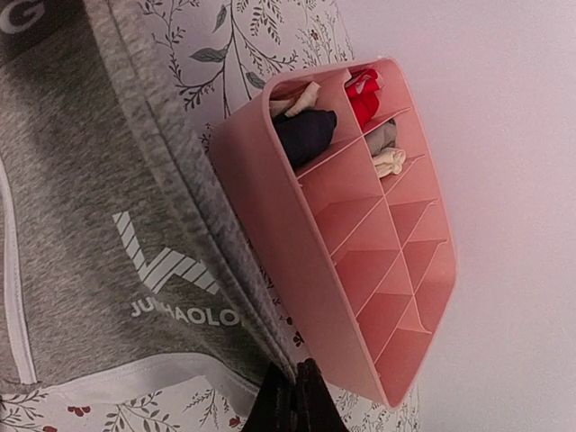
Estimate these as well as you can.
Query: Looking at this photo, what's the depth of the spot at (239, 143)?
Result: I'd say 7.4 in.
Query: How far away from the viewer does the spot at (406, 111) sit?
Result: Depth: 12.6 in.
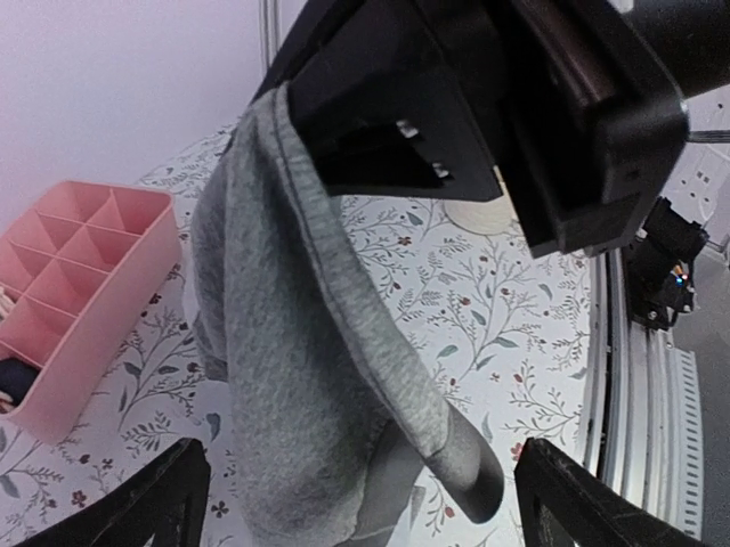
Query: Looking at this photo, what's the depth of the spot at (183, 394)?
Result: I'd say 12.8 in.
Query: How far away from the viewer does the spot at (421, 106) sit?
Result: Depth: 2.5 in.
